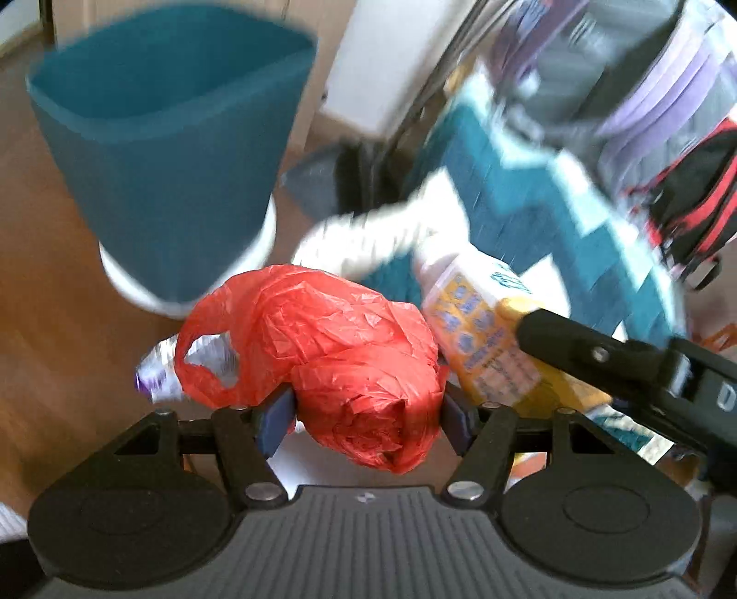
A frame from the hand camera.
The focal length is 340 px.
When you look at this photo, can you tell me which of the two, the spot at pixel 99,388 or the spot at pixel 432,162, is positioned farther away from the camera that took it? The spot at pixel 99,388
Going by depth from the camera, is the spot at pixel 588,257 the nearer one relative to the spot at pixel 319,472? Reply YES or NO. YES
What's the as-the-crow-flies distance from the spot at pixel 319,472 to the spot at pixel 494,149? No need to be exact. 518 mm
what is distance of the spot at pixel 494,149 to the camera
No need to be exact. 355 mm
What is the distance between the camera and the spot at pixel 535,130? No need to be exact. 397 mm
